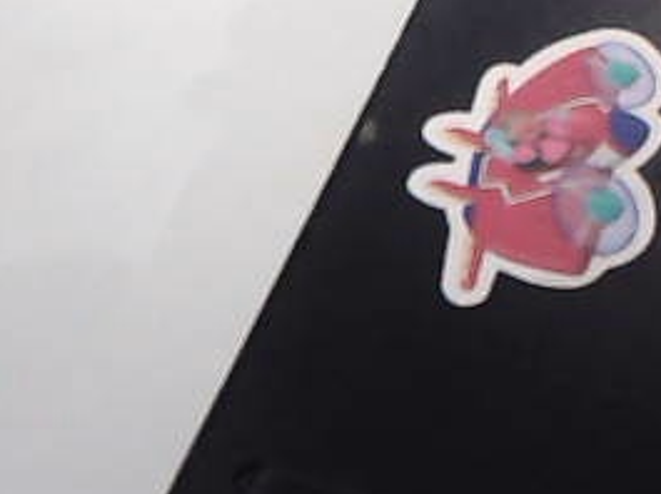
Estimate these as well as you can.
Distance of the spot at pixel 649,450 from the lens? Report lengths in centimetres.
~12.7 centimetres
Depth to the spot at pixel 96,218, please. Report lengths in centimetres.
~18.9 centimetres
What is the distance between the spot at pixel 532,265 and the spot at pixel 110,8, measured point to point? Report lengths in centimetres.
~10.8 centimetres
Tell which is farther away: the spot at pixel 303,333 or the spot at pixel 110,8.
the spot at pixel 110,8
Find the depth of the spot at pixel 380,128. Report lengths in centimetres.
~15.9 centimetres
How far away from the viewer does the spot at pixel 542,118 sit? Report lengths in centimetres.
~15.7 centimetres
how far away is the spot at pixel 96,218 from the spot at pixel 303,333
Report lengths in centimetres.
~6.2 centimetres
Measure the straight-line distance from the spot at pixel 542,118 to the spot at pixel 649,450. Report lengths in centimetres.
~5.1 centimetres
